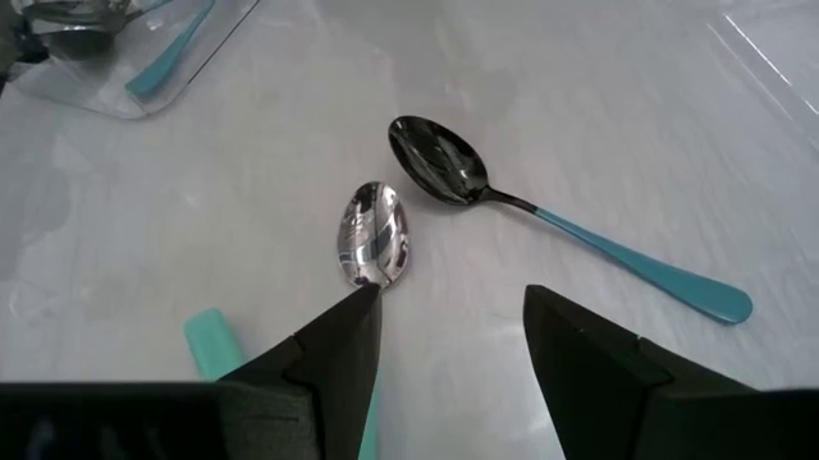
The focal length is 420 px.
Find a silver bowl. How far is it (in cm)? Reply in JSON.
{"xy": [373, 239], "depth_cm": 20.7}
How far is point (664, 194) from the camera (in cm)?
23.5
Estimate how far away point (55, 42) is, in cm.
30.8
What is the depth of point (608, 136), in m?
0.256
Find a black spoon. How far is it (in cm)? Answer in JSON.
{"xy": [562, 230], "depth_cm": 22.9}
